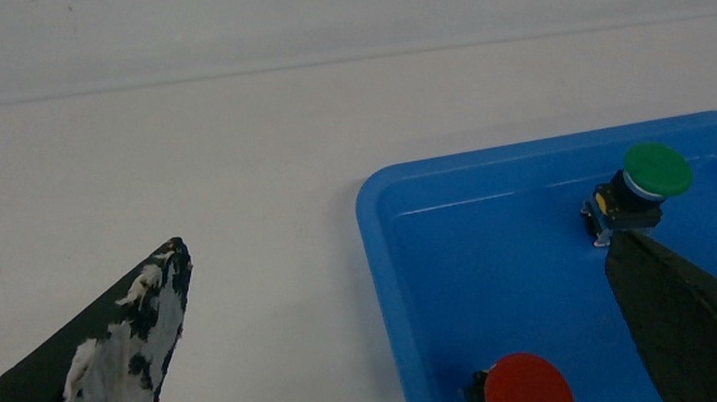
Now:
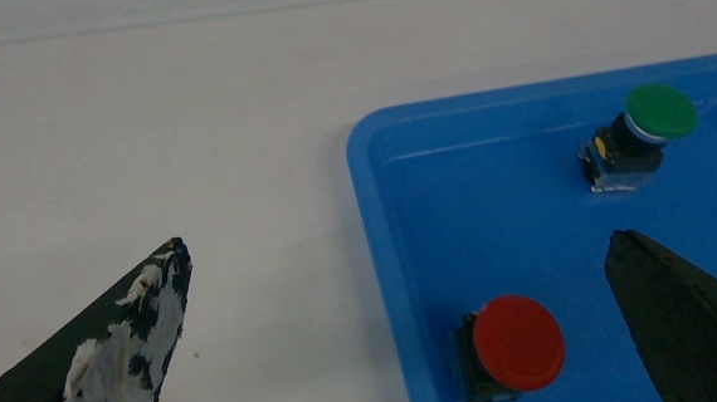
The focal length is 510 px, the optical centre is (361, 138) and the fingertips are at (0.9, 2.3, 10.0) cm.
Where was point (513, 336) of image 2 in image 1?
[524, 394]
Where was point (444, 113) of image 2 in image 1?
[450, 170]
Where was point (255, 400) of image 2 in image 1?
out of view
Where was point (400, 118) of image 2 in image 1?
[408, 174]
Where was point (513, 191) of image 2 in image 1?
[518, 246]
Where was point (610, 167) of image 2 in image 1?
[611, 223]
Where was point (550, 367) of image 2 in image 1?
out of view
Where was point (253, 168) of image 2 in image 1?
[264, 224]
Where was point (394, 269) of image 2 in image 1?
[404, 325]
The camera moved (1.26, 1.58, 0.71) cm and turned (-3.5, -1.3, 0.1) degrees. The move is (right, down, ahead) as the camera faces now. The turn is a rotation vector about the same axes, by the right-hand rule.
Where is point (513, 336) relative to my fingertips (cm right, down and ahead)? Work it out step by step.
Match in image 1: (524, 394)
Lens distortion: small, but the parallax is too slight for a reliable depth
Depth ≈ 21.3 cm
Right of the camera = (x - centre x) × depth / focal length = (513 - 361) × 21.3 / 510 = 6.3 cm
Down from the camera = (y - centre y) × depth / focal length = (336 - 138) × 21.3 / 510 = 8.3 cm
From the fingertips = (right, down, depth) - fingertips = (6.3, 8.3, 21.3) - (0.9, 2.3, 10.0) = (5.4, 6.0, 11.3) cm
Between the fingers? no
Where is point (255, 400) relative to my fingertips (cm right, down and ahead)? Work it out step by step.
Match in image 1: out of view, so can't triangulate
Depth ≈ 26.4 cm
Right of the camera = (x - centre x) × depth / focal length = (255 - 361) × 26.4 / 510 = -5.5 cm
Down from the camera = (y - centre y) × depth / focal length = (400 - 138) × 26.4 / 510 = 13.6 cm
From the fingertips = (right, down, depth) - fingertips = (-5.5, 13.6, 26.4) - (0.9, 2.3, 10.0) = (-6.4, 11.3, 16.4) cm
Between the fingers? no
